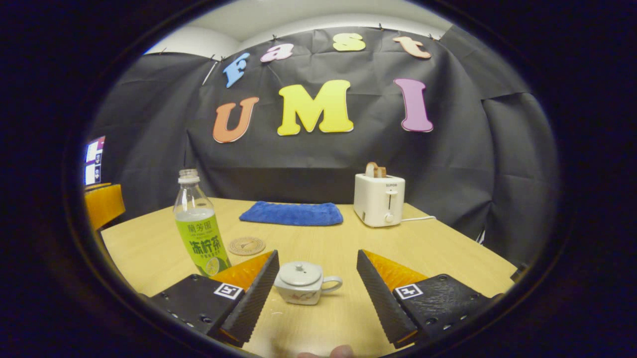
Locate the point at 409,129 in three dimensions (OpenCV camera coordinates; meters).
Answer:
(0.387, -0.267, 0.569)

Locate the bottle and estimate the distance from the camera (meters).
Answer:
(198, 233), 0.141 meters

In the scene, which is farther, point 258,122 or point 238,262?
point 258,122

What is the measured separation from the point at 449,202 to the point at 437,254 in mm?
470

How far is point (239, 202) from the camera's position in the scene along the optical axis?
2.412 feet

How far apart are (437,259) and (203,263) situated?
424mm

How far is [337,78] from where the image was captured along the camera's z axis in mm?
645

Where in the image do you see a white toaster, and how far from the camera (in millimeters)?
(379, 199), 437 millimeters

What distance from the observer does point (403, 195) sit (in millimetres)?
437

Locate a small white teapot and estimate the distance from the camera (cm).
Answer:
(304, 284), 14.5 cm

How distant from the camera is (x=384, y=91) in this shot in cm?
58.2

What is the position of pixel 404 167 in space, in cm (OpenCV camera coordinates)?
(37.6, -7.9, 63.1)

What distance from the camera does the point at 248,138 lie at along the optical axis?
0.761 m

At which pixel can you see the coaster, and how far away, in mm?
[246,245], 325 mm

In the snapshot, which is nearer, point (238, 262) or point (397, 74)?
point (238, 262)

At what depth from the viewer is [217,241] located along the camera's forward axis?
0.536 feet

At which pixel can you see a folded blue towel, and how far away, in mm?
[292, 214], 534 mm

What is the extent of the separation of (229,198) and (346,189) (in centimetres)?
66.3

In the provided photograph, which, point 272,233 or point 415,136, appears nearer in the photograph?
point 272,233

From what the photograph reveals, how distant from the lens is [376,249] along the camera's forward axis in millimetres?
323

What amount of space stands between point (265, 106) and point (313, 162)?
45.9 centimetres

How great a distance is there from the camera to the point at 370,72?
0.599 metres
